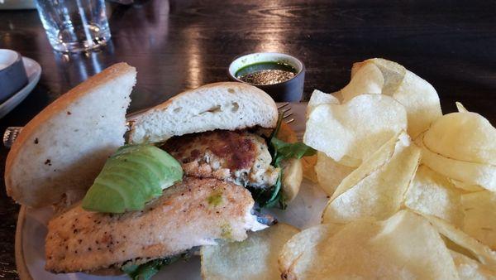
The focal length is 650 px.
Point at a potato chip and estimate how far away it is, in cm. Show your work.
Position in the image: (355, 126)
Edges: (303, 139), (405, 113)
Apparent size = √((405 - 303)² + (139 - 113)²) = 105 px
Real size ≈ 6.2 cm
Distance = focal length × real size / apparent size = 650 × 6.2 / 105 = 38.4 cm
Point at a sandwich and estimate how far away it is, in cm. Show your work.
Position in the image: (151, 172)
Edges: (7, 190), (310, 152)
Apparent size = √((310 - 7)² + (190 - 152)²) = 305 px
Real size ≈ 17.5 cm
Distance = focal length × real size / apparent size = 650 × 17.5 / 305 = 37.3 cm
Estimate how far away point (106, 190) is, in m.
0.338
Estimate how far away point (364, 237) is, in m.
0.337
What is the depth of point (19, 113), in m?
0.531
